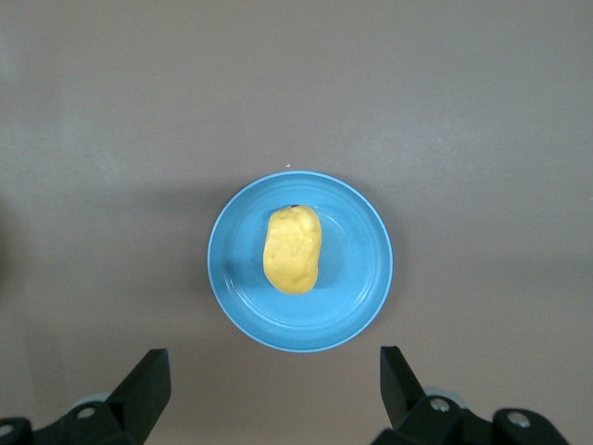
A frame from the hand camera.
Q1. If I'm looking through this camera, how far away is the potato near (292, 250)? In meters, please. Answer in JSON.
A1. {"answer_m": 0.347}

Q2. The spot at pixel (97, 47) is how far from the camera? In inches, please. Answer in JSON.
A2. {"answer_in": 15.5}

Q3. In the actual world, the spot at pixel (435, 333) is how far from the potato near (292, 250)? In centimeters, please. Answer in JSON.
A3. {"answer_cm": 19.0}

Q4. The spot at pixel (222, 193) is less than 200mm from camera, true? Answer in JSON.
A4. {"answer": false}

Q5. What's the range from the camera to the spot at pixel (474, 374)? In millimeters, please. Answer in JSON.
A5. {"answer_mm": 396}

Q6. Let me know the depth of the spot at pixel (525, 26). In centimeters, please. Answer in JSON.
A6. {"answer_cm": 34.8}

